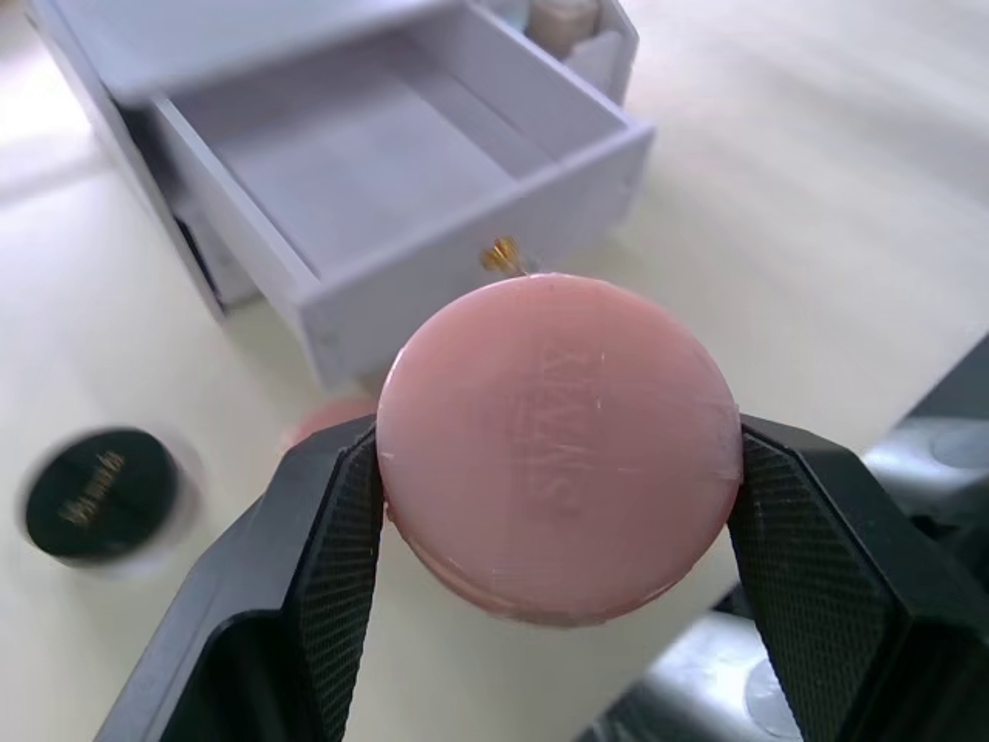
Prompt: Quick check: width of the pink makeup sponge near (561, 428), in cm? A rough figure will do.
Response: About 5 cm

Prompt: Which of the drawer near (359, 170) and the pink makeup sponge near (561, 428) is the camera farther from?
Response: The drawer

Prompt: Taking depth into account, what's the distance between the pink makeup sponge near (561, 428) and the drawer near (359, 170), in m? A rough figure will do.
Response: About 0.19 m

